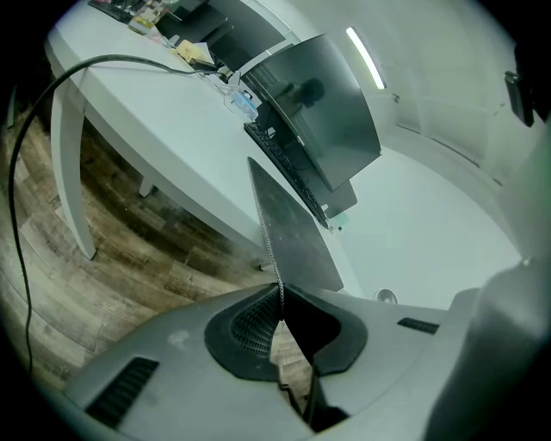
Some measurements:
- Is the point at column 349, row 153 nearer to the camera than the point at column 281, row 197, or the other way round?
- the point at column 281, row 197
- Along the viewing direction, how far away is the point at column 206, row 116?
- 14.0 cm
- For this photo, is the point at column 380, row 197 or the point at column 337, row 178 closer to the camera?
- the point at column 337, row 178
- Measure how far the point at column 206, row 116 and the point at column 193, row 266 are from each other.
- 81.6 cm
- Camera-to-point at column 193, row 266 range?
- 69.3 cm
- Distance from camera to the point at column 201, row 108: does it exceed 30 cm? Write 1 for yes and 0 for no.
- 0
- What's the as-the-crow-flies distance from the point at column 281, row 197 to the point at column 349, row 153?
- 51.2 cm
